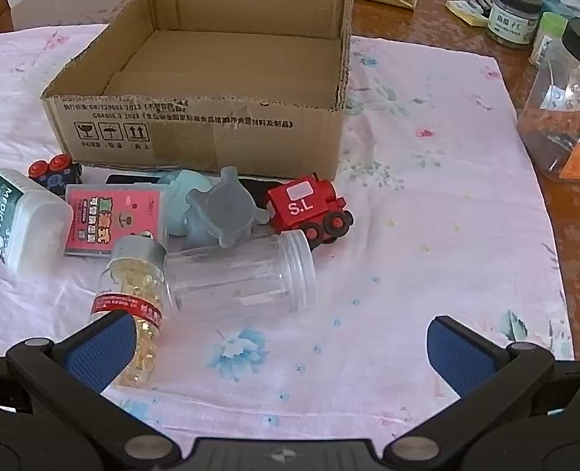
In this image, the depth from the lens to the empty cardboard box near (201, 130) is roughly 13.2 in.
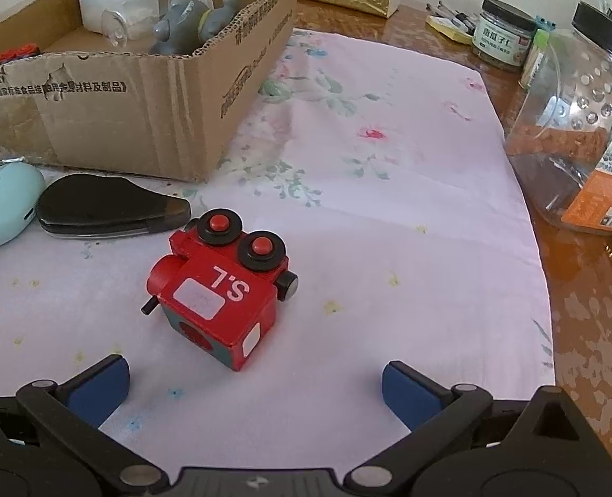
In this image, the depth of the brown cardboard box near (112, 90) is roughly 6.1 in.
